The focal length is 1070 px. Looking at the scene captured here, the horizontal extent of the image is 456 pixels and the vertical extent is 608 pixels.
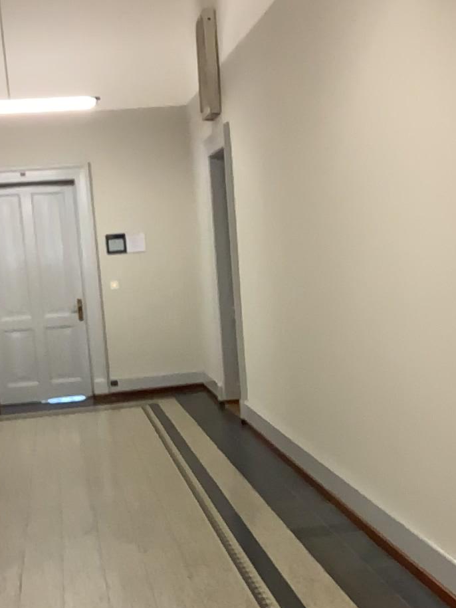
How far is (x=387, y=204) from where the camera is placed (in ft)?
15.9

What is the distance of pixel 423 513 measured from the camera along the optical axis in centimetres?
465

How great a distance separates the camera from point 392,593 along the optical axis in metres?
4.52

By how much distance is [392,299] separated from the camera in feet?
16.0
